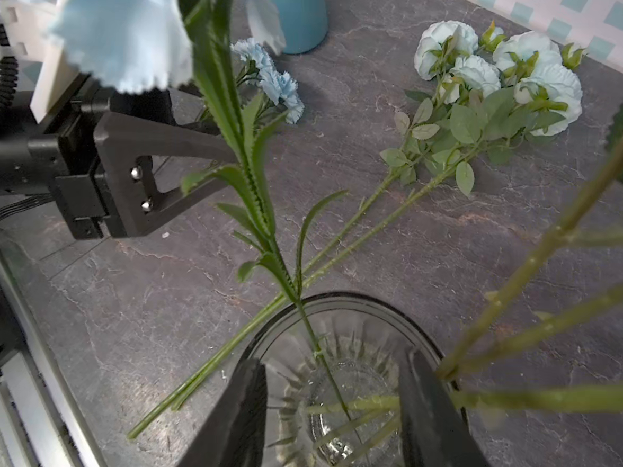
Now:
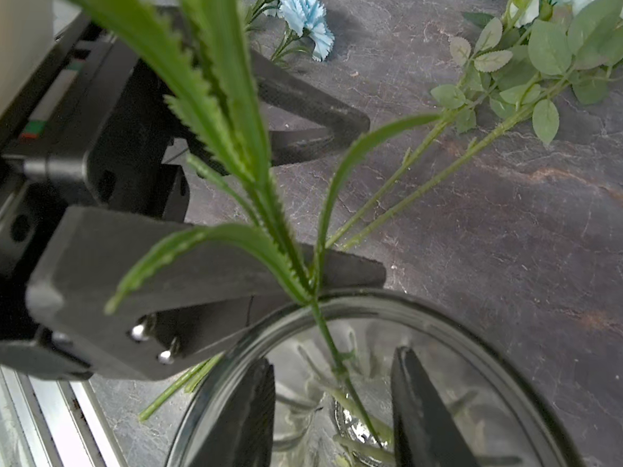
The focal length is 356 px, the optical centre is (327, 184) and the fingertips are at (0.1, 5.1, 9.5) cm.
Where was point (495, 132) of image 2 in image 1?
[428, 185]
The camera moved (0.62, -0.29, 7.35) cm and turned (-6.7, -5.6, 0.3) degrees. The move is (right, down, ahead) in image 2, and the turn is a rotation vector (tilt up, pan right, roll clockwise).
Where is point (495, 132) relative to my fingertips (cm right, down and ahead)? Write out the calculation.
Same point in image 1: (428, 185)
Lens distortion: small
With the camera's turn undone = (428, 185) rotated by (6.7, 5.6, -0.3) degrees = (468, 142)
Shift in x = 468 - 495 = -27 px
Pixels from centre = 468 - 327 = 141 px
Depth = (focal length · move right - pixels from centre · move ahead) / shift = (356 · 0.62 - 141 · 7.35) / (-27) = (220.72 - 1036.35) / (-27) = -815.63 / (-27) = 30.2 cm
Right of the camera ≈ 14.4 cm
Down from the camera ≈ -4.1 cm
From the fingertips = (right, down, depth) - fingertips = (14.4, -4.1, 30.2) - (0.1, 5.1, 9.5) = (14.3, -9.2, 20.7) cm
Between the fingers? no
